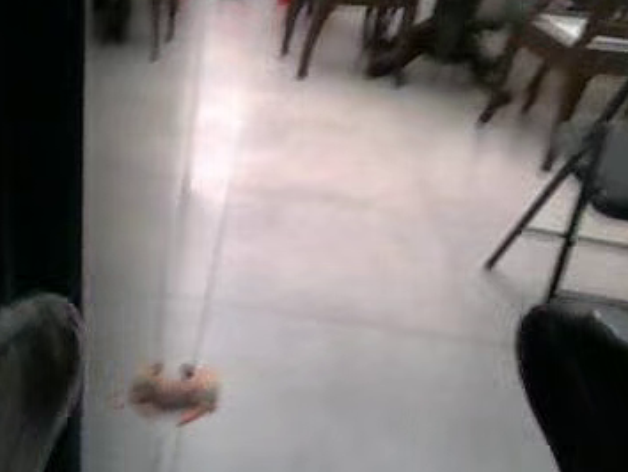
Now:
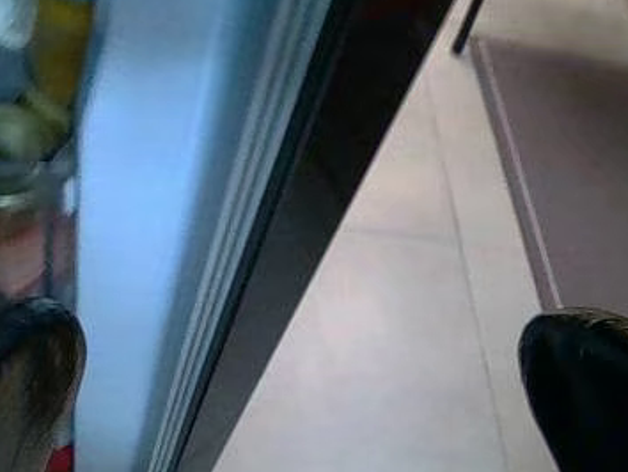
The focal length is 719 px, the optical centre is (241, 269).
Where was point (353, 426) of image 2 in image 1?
out of view
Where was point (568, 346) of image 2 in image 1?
on the gripper
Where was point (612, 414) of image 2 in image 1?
on the gripper
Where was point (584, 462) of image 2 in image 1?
on the gripper
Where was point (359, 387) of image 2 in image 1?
out of view
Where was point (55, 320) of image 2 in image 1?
on the gripper
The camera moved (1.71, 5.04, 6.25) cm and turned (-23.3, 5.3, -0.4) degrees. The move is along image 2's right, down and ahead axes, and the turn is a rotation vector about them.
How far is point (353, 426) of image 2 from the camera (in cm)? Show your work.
Match in image 1: out of view, so can't triangulate
Depth ≈ 89.6 cm
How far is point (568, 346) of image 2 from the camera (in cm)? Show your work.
Match in image 1: it moves with the camera, so can't triangulate
Depth ≈ 8.9 cm
